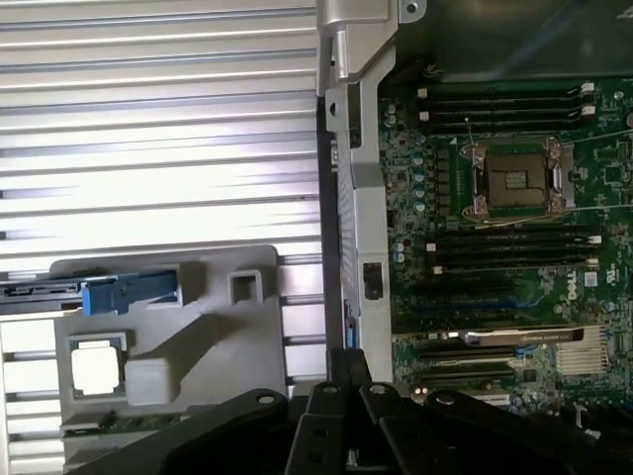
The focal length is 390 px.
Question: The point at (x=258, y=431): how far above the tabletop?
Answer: It's 27.8 cm up.

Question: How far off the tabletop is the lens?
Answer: The camera is at 37.2 cm.

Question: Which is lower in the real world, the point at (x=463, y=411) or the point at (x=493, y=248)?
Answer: The point at (x=493, y=248) is lower.

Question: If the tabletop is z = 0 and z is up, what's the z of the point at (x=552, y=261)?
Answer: It's 1.6 cm up.

